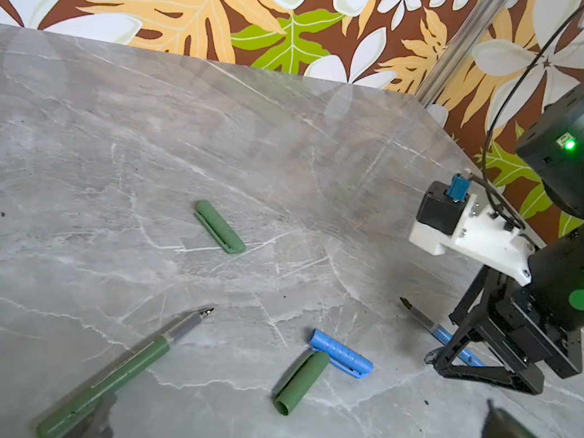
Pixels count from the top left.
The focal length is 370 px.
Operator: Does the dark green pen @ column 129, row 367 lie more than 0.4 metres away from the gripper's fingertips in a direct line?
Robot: No.
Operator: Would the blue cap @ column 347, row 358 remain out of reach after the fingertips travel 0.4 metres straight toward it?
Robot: No.
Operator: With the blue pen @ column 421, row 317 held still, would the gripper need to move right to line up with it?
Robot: Yes.
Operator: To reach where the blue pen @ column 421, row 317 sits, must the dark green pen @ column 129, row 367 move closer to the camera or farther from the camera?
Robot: Farther.
